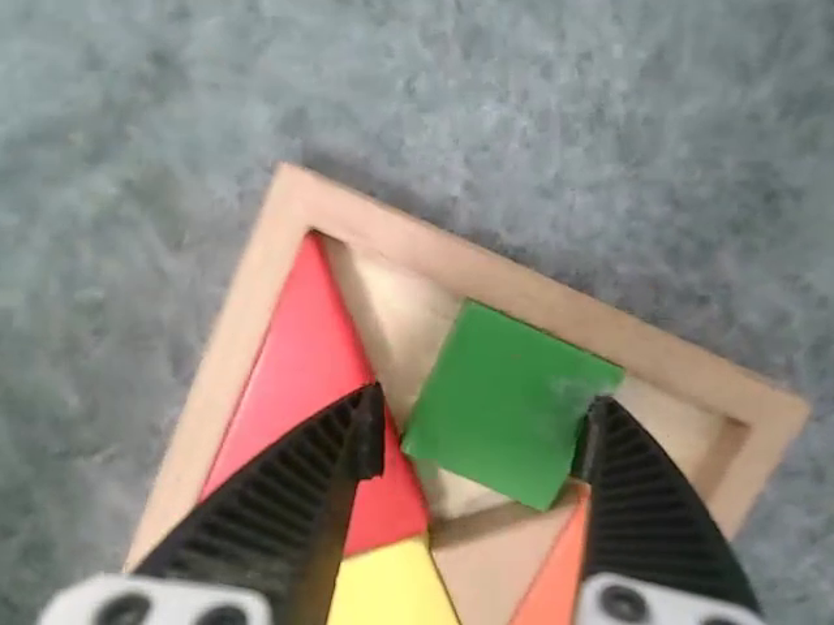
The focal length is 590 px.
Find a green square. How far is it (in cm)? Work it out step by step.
Position in the image: (506, 399)
Edge pixels: (476, 482), (544, 333)
Span in the image = √((544 − 476)² + (482 − 333)²) = 164 px
Physical span ≈ 3.6 cm
Distance = focal length × physical span / span in the image = 590 × 3.6 / 164 = 13.0 cm
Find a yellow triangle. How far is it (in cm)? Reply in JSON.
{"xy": [391, 589], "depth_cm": 13.6}
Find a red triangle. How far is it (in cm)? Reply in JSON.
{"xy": [306, 371], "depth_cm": 12.7}
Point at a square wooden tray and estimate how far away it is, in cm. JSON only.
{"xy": [404, 242], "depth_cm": 12.2}
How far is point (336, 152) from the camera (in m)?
0.127
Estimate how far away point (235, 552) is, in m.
0.083
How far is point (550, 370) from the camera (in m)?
0.124
